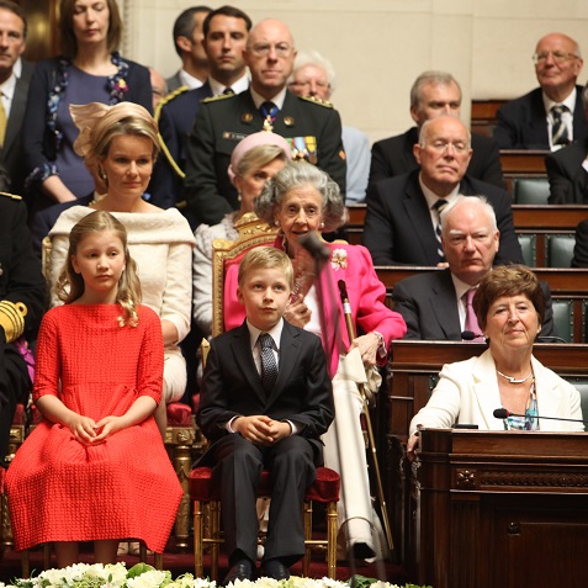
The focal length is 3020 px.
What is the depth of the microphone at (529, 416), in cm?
1011.7
